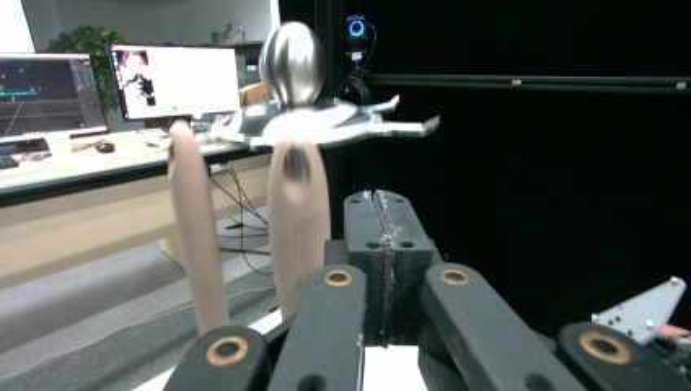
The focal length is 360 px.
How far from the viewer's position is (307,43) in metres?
0.159

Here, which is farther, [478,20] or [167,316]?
[167,316]

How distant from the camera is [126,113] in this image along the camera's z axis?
5.105ft

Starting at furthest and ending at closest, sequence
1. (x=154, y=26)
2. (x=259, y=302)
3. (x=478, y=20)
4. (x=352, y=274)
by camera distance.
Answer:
(x=154, y=26) > (x=259, y=302) > (x=478, y=20) > (x=352, y=274)

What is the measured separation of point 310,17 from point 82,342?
1.520 m

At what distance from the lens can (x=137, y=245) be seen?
1.466 metres

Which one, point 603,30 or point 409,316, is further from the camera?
point 603,30

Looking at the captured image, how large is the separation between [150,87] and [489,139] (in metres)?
1.454

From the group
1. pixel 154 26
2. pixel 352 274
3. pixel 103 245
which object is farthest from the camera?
pixel 154 26

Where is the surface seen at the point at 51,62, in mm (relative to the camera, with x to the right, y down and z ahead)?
(-1140, -516, 1359)

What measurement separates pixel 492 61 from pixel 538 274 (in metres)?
0.696

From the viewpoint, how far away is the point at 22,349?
133.4 cm

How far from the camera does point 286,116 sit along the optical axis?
0.165m

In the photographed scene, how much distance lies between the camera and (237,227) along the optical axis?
2262mm

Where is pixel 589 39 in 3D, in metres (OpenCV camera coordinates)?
(0.642, -0.412, 0.924)

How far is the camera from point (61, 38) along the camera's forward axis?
2.860 metres

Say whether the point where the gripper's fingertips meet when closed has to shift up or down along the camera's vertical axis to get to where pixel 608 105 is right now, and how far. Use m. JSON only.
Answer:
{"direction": "up", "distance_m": 0.244}

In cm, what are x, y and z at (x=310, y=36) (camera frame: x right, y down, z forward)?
(-1.6, -7.3, 16.1)

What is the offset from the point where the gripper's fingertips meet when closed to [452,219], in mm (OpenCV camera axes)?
(376, 82, 1171)

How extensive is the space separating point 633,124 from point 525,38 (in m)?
0.367

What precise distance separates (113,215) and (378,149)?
107.2cm

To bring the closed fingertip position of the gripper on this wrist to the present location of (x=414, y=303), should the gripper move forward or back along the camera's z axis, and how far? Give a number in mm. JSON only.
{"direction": "back", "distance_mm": 27}

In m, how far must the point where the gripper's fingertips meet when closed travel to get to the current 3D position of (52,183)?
1.039

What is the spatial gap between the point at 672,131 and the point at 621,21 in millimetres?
300

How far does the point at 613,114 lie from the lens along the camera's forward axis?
0.932 meters

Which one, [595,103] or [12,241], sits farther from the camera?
[12,241]

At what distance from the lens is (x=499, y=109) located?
3.613 feet
